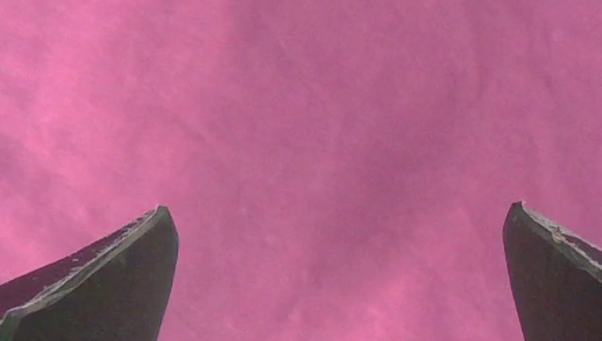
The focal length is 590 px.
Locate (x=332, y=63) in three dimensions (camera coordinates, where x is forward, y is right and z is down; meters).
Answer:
(0.259, 0.014, -0.048)

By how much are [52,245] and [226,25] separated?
4.71 inches

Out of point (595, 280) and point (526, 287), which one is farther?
point (526, 287)

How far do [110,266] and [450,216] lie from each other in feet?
0.637

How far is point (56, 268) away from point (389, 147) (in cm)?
18.3

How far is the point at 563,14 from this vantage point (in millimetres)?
266

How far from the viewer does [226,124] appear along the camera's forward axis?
0.259 meters

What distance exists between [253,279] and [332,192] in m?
0.053

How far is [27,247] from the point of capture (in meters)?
0.258

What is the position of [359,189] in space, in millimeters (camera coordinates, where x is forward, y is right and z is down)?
(268, 27, 9)

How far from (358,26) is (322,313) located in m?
0.132

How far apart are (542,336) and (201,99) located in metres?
0.178

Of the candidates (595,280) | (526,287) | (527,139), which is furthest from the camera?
(527,139)

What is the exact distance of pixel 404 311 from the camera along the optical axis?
0.278 m

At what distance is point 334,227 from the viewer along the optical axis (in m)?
0.269

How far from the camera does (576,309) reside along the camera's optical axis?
101 mm

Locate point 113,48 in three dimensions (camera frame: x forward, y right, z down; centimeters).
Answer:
(25.1, -7.8, -5.1)

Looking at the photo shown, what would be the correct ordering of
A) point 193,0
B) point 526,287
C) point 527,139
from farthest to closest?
point 527,139
point 193,0
point 526,287

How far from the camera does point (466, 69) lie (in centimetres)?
26.5

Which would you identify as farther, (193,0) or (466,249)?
(466,249)

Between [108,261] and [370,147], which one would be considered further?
[370,147]

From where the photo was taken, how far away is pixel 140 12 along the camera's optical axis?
250 millimetres

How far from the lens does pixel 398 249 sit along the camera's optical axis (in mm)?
273
